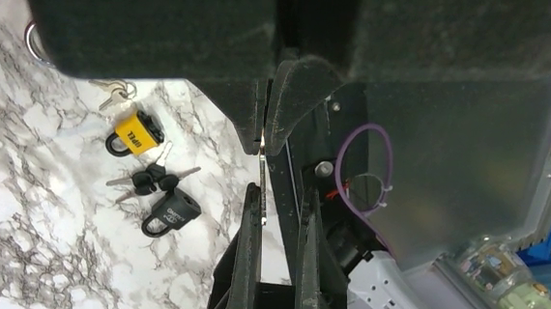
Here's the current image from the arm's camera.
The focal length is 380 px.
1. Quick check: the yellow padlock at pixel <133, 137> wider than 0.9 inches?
yes
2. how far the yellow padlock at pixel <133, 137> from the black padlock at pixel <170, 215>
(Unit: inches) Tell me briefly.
Somewhere around 5.2 inches.
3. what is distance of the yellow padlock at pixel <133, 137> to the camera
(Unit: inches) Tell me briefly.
Around 18.2 inches.
